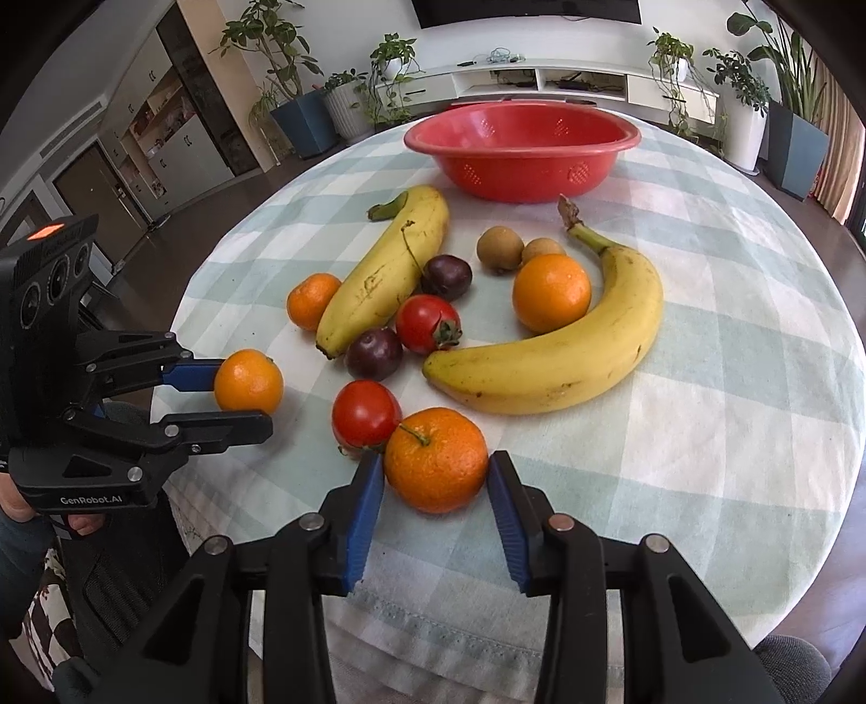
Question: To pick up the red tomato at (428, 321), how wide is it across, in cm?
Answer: Around 2.9 cm

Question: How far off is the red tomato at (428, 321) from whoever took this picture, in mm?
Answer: Around 147 mm

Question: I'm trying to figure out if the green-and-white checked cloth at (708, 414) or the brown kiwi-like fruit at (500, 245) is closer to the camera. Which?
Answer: The green-and-white checked cloth

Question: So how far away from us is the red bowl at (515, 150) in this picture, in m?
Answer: Around 0.155 m

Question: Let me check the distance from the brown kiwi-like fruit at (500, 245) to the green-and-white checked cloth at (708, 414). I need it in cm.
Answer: Around 14.2 cm

